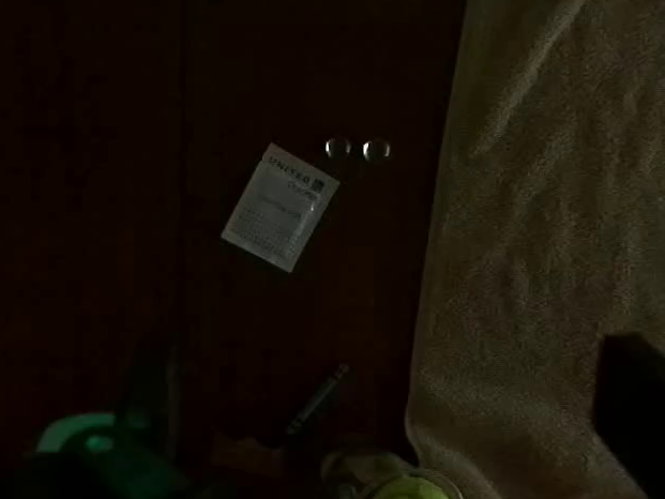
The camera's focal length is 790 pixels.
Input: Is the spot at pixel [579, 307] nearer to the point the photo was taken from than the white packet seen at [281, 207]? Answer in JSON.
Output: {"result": false}
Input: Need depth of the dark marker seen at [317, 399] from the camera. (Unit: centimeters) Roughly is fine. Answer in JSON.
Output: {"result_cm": 64}
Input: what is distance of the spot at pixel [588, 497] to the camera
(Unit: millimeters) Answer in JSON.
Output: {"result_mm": 742}
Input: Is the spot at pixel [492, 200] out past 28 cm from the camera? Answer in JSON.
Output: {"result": true}
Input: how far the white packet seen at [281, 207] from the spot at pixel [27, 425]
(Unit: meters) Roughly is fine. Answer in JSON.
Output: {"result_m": 0.25}
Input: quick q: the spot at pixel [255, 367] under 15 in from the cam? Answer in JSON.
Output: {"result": false}
